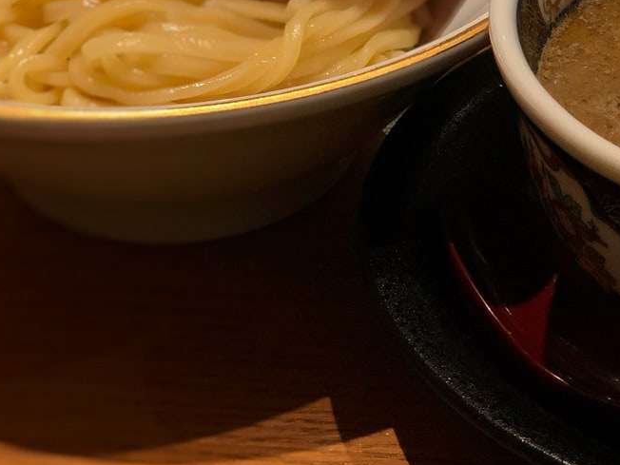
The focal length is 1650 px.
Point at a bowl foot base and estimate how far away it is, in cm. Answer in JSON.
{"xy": [184, 209], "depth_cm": 40.6}
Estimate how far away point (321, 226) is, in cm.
42.0
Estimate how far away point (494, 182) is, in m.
0.383
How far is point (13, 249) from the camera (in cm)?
42.0
